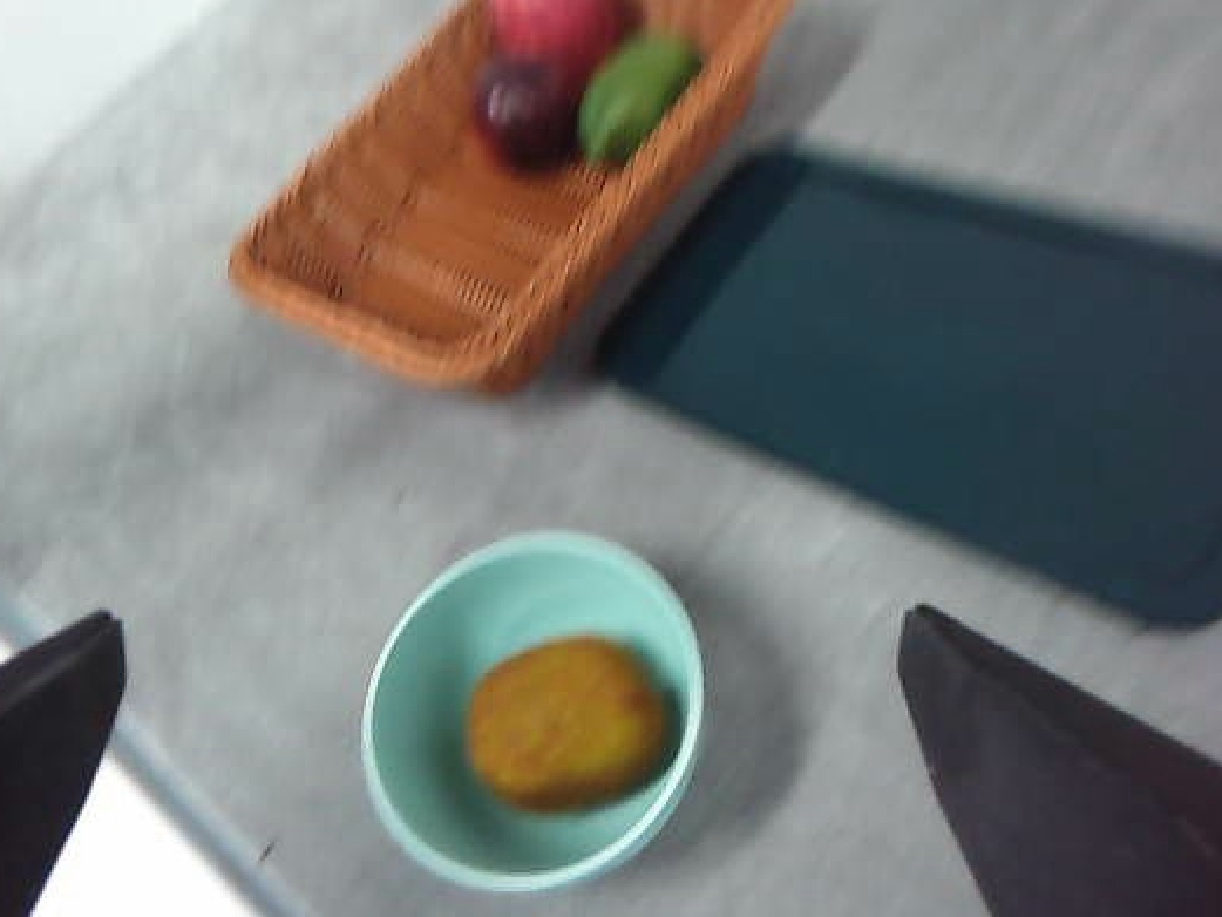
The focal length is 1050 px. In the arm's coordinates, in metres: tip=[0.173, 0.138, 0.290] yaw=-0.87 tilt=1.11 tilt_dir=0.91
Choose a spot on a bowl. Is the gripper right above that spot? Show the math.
Bowl: pixel (535, 615)
Where the gripper would land: below the image
Gap right in the image ~ -0.089 m
Gap up in the image ~ 0.142 m
Image right, in the arm's axes = (cos(yaw), sin(yaw)) = (cos(-0.87), sin(-0.87)) = (0.645, -0.764)
Image up, in the arm's axes = (-sin(yaw), cos(yaw)) = (0.764, 0.645)
Move = gap right * image right + gap up * image up = -0.089 * (0.645, -0.764) + 0.142 * (0.764, 0.645) = (0.051, 0.160) m
Goal = tip + move = (0.173, 0.138) + (0.051, 0.160) = (0.224, 0.298) m
Length of the move = sqrt(0.051**2 + 0.160**2) = 0.168 m
Lined up (within 0.02 m)? 0.168 >= 0.02, so no
